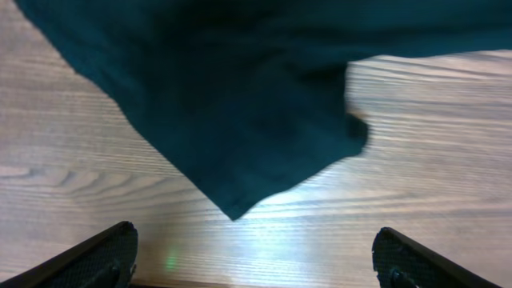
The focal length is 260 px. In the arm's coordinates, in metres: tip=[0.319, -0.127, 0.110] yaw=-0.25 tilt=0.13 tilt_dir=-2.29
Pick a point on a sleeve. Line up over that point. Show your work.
Sleeve: pixel (239, 112)
Spot straight below the gripper: (265, 104)
Offset right in the picture ≈ -0.020 m
Offset up in the picture ≈ -0.007 m
Picture right, in the arm's axes = (cos(yaw), sin(yaw)) = (cos(-0.25), sin(-0.25)) = (0.969, -0.247)
Picture up, in the arm's axes = (-sin(yaw), cos(yaw)) = (0.247, 0.969)
Move = offset right × picture right + offset up × picture up = -0.020 × (0.969, -0.247) + (-0.007) × (0.247, 0.969) = (-0.021, -0.002) m
New position = tip + move = (0.319, -0.127) + (-0.021, -0.002) = (0.298, -0.129) m
Length of the move = √((-0.021)² + (-0.002)²) = 0.021 m
Already lined up (within 0.02 m)? 0.021 ≥ 0.02, so no
